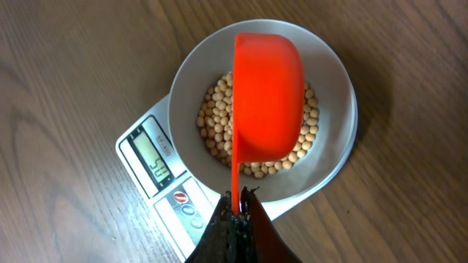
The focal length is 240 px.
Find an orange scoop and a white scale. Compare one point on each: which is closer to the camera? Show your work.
Orange scoop: at (268, 73), depth ≈ 9.6 cm
White scale: at (180, 200), depth ≈ 22.6 cm
Compare the depths: 9.6 < 22.6
Closer to the camera: orange scoop
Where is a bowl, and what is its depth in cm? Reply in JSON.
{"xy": [207, 64], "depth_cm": 17.0}
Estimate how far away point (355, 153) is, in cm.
21.2
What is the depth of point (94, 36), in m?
0.277
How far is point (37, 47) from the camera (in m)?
0.297
